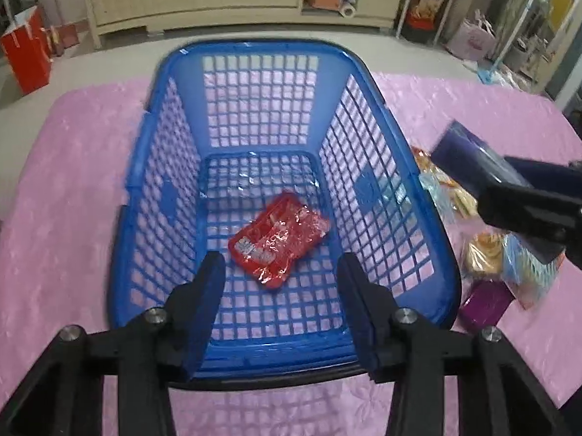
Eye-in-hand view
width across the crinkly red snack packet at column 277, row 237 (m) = 0.056
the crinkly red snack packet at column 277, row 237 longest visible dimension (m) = 0.088
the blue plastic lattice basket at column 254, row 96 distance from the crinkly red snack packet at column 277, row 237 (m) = 0.143
